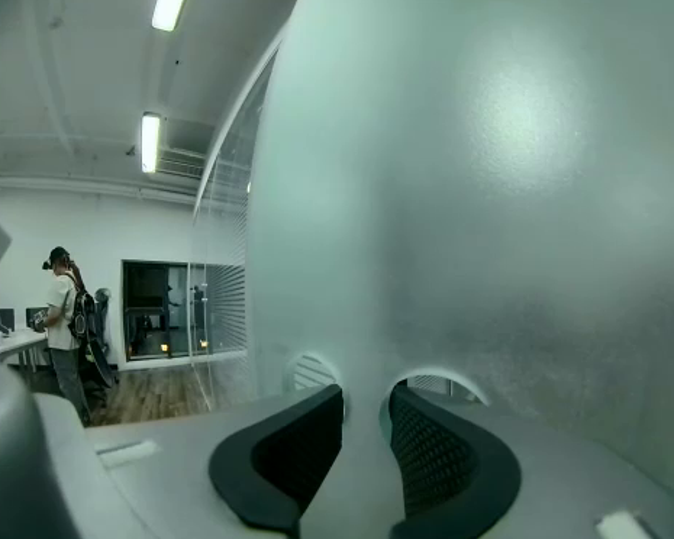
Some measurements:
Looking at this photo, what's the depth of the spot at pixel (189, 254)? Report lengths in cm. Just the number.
337.7
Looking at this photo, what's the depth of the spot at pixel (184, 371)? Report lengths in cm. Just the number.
256.3
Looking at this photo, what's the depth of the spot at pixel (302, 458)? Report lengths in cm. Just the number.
8.5
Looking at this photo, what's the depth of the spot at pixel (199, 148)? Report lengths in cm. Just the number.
301.8
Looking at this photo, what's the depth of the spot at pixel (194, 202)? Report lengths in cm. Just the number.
322.9
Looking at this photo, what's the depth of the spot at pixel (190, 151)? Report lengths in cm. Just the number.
276.5
